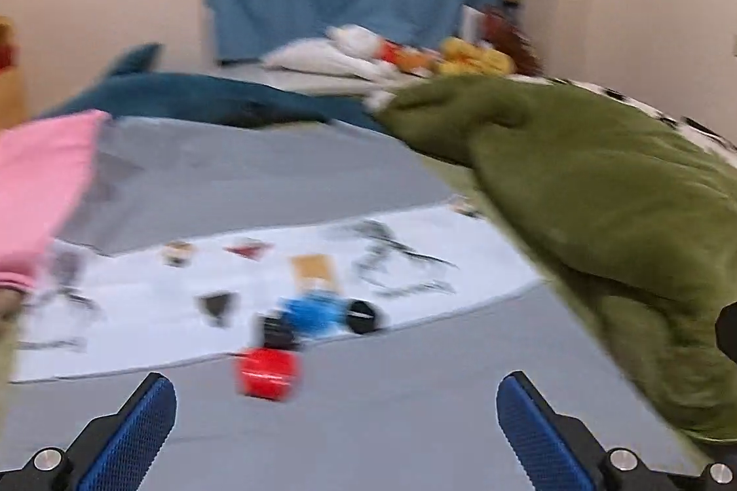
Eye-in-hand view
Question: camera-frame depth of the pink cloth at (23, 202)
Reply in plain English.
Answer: Along the camera's viewing axis, the pink cloth at (23, 202) is 701 millimetres out.

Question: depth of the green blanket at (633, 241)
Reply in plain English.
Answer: Along the camera's viewing axis, the green blanket at (633, 241) is 500 millimetres out.

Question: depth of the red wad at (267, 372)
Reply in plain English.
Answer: Along the camera's viewing axis, the red wad at (267, 372) is 483 millimetres out.

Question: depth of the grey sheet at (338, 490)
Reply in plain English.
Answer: Along the camera's viewing axis, the grey sheet at (338, 490) is 384 millimetres out.

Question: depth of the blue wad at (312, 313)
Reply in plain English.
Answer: Along the camera's viewing axis, the blue wad at (312, 313) is 580 millimetres out.

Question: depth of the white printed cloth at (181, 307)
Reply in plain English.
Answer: Along the camera's viewing axis, the white printed cloth at (181, 307) is 590 millimetres out.

